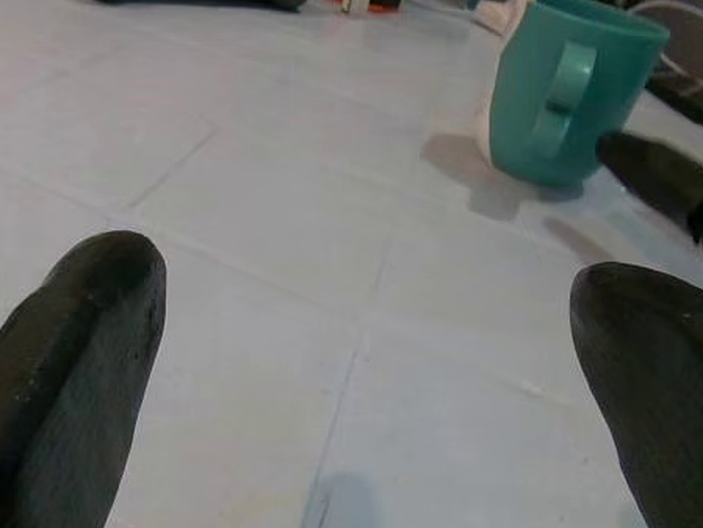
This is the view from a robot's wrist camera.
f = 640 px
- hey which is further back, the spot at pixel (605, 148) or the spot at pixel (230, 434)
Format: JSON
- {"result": "spot at pixel (605, 148)"}
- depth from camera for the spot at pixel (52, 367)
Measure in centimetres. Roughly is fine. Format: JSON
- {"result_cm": 6}
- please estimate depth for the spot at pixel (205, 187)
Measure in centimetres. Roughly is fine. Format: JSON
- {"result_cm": 29}
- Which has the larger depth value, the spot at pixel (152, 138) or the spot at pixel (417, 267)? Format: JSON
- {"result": "spot at pixel (152, 138)"}
